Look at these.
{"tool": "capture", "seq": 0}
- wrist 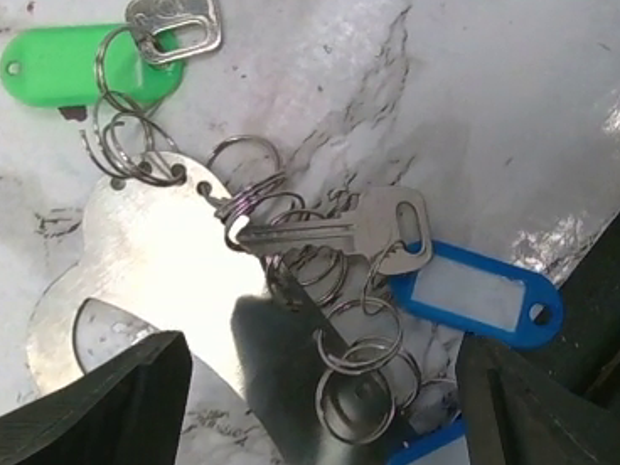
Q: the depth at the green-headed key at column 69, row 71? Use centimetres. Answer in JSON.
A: {"result_cm": 18.7}
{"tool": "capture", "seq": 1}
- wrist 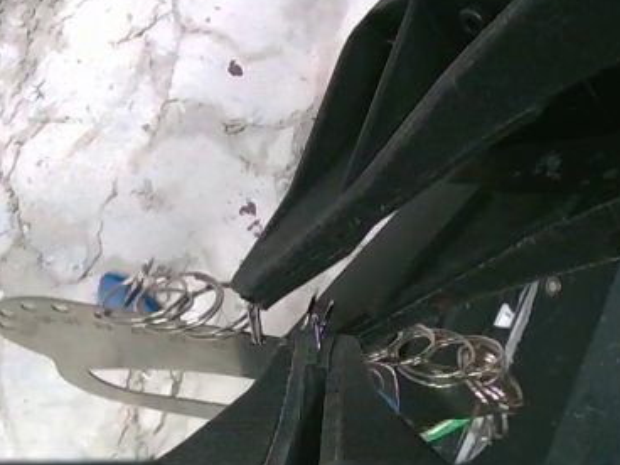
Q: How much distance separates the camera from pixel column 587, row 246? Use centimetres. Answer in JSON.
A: {"result_cm": 13.5}
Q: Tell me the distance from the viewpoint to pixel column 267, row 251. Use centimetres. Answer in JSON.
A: {"result_cm": 15.2}
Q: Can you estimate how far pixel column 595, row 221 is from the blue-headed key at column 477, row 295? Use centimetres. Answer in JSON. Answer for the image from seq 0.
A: {"result_cm": 3.9}
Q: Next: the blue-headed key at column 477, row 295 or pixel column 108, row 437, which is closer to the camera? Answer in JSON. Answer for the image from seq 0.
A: {"result": "pixel column 108, row 437"}
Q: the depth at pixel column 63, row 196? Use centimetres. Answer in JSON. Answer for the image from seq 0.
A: {"result_cm": 19.2}
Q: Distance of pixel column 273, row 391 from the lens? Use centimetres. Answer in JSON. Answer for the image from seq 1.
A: {"result_cm": 10.5}
